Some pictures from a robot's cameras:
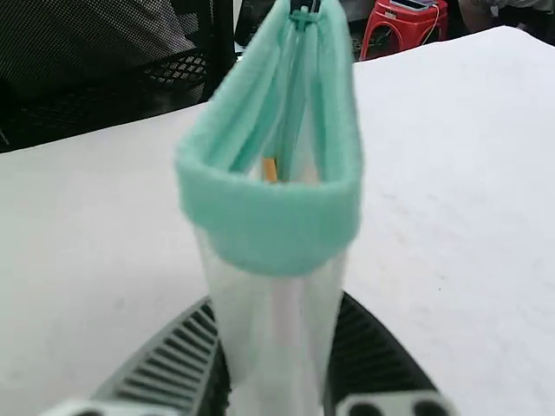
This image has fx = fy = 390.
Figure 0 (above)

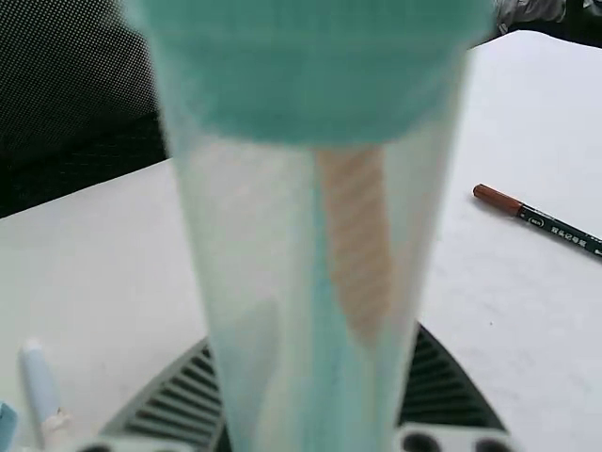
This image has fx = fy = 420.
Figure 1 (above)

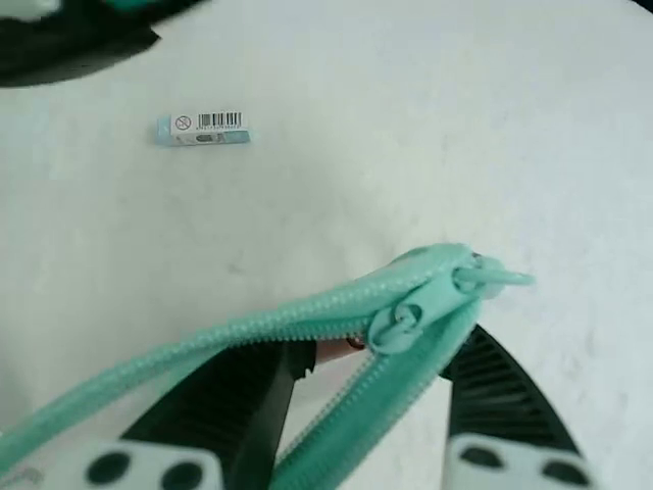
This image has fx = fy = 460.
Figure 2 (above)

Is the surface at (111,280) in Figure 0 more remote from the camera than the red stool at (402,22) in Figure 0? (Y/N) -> N.
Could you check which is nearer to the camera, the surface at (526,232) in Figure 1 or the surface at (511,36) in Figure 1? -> The surface at (526,232) in Figure 1, I think.
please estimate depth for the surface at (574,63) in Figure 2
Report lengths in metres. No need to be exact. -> I'd say 0.30 m.
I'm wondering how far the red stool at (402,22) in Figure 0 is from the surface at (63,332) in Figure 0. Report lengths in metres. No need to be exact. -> approx 1.78 m
